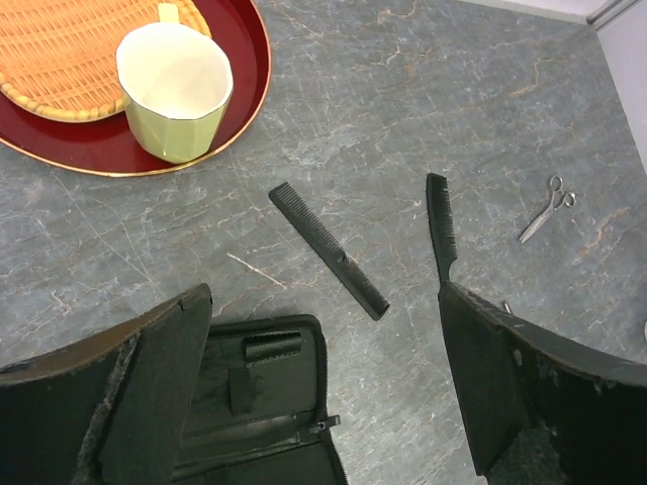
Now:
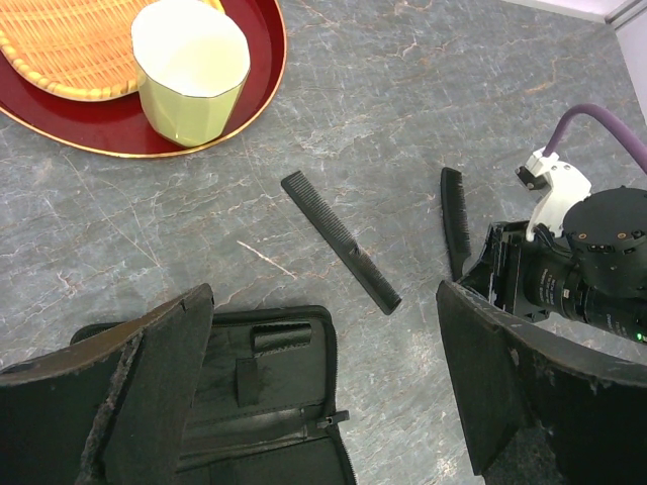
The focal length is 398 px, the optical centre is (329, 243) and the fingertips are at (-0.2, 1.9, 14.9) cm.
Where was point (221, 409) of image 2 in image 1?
[216, 418]
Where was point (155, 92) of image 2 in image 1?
[140, 114]
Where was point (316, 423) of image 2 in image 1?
[309, 429]
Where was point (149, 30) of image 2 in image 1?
[133, 55]
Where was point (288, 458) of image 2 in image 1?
[282, 463]
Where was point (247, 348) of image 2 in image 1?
[239, 358]
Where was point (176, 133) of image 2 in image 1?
[164, 151]
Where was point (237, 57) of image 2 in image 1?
[219, 78]
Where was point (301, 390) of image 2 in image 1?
[293, 397]
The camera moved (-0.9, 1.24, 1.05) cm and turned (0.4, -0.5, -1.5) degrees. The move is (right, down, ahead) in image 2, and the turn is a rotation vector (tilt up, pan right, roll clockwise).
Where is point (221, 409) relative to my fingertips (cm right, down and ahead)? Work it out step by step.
In image 1: (216, 418)
Lens distortion: small, but there's too little parallax to triangulate reliably
Depth by eye ~ 33.9 cm
Right of the camera ~ -9.2 cm
Down from the camera ~ 14.3 cm
From the fingertips = (right, down, depth) - fingertips = (-9.2, 14.3, 33.9) - (-0.2, 1.9, 14.9) = (-9.0, 12.4, 19.0) cm
Is that point where the fingertips would close? no
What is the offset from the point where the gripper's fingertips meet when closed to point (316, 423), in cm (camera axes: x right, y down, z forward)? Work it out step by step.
In image 1: (309, 429)
Lens distortion: small
Corrected for the turn = (309, 429) rotated by (-0.4, 0.5, 1.5) degrees = (308, 432)
Parallax in y = 432 - 423 = 9 px, too small to triangulate
Depth by eye ~ 36.4 cm
Right of the camera ~ -1.1 cm
Down from the camera ~ 16.6 cm
From the fingertips = (right, down, depth) - fingertips = (-1.1, 16.6, 36.4) - (-0.2, 1.9, 14.9) = (-0.9, 14.7, 21.5) cm
Is that point where the fingertips would close? no
